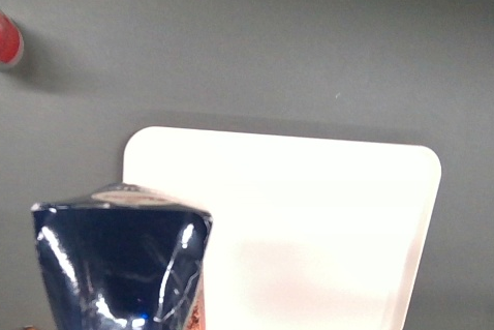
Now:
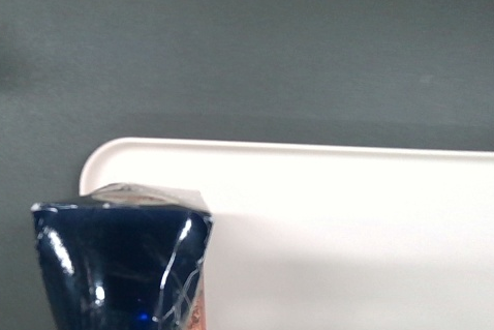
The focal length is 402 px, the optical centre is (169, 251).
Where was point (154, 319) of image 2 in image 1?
moved
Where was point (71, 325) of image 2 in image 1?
on the gripper
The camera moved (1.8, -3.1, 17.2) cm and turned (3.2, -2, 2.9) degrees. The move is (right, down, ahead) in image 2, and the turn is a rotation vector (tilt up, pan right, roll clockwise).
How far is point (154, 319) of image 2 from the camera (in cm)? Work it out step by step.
Match in image 1: it moved, so can't triangulate
Estimated depth ≈ 9.2 cm
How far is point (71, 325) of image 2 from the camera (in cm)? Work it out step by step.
Match in image 1: it moves with the camera, so can't triangulate
Estimated depth ≈ 9.0 cm
